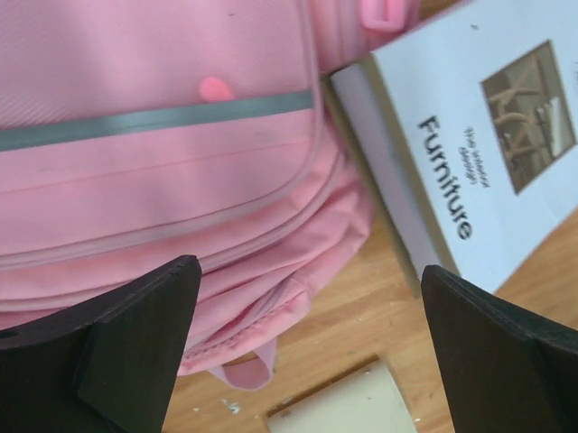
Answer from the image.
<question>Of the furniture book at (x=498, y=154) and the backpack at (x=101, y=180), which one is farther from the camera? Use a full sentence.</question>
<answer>Measured from the camera, the farther of the backpack at (x=101, y=180) and the furniture book at (x=498, y=154) is the furniture book.</answer>
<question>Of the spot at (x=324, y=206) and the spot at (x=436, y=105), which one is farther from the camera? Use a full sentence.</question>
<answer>Measured from the camera, the farther of the spot at (x=436, y=105) and the spot at (x=324, y=206) is the spot at (x=324, y=206).</answer>
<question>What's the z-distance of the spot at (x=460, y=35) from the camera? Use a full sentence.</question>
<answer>Looking through the camera, the spot at (x=460, y=35) is about 0.207 m away.</answer>
